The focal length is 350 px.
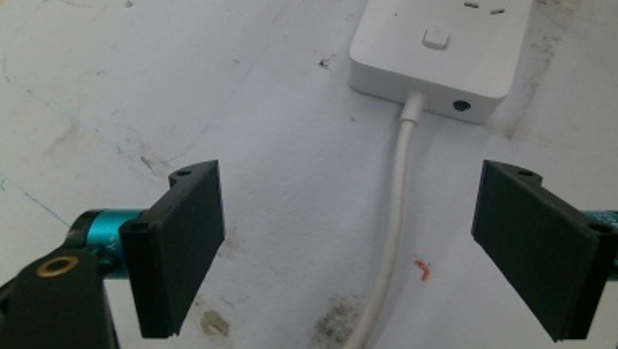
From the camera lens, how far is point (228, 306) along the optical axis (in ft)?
0.614

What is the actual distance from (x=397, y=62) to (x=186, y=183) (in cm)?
13.7

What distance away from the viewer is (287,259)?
0.626 feet

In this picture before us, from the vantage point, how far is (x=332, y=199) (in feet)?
0.649

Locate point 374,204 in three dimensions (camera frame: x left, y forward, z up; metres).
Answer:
(-0.036, 0.194, -0.017)

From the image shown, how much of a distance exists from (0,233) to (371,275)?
223mm

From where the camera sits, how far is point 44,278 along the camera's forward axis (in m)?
0.063

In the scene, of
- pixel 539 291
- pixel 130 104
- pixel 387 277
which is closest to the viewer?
pixel 539 291

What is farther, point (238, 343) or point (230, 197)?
point (230, 197)

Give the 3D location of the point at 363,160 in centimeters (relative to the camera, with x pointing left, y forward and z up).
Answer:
(-3.1, 20.3, 0.8)

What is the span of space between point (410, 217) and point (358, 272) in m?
0.041

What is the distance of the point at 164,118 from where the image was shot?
0.227m

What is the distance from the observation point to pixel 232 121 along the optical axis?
8.67 inches

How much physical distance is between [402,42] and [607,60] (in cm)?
12.8

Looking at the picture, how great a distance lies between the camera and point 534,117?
0.198 meters

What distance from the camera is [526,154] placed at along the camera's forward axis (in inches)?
7.59

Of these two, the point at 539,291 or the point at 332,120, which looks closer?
the point at 539,291

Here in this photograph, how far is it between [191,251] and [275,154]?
0.128m

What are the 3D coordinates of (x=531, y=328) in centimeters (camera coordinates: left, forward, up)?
(-10.9, 16.7, -7.6)

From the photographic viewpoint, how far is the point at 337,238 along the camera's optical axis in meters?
0.191

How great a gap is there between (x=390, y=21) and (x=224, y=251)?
0.158m

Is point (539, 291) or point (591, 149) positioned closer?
point (539, 291)

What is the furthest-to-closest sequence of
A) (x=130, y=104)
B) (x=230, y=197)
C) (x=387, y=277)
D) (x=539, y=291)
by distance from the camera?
1. (x=130, y=104)
2. (x=230, y=197)
3. (x=387, y=277)
4. (x=539, y=291)
